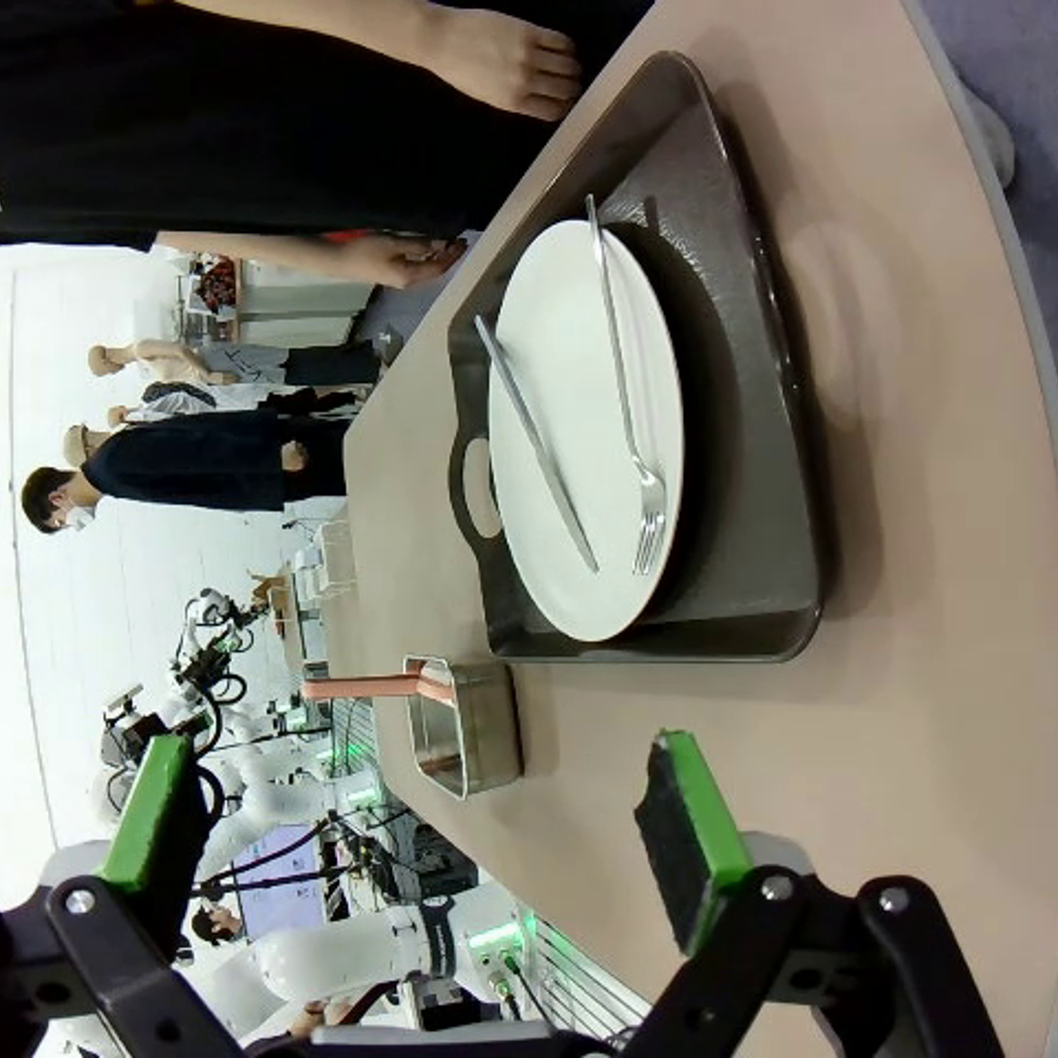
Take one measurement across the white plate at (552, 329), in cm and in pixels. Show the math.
Physical size ~ 25.3 cm
Opposite edges: (586, 225), (586, 640)
Apparent size = 640 - 225 = 415 px
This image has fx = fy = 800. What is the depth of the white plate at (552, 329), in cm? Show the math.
Depth = focal length * physical size / apparent size = 800 * 25.3 / 415 = 48.8 cm
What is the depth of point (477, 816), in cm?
82.1
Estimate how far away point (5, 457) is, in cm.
407.6
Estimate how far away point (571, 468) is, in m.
0.511
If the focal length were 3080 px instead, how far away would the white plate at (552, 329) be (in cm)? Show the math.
Depth = focal length * physical size / apparent size = 3080 * 25.3 / 415 = 187.8 cm
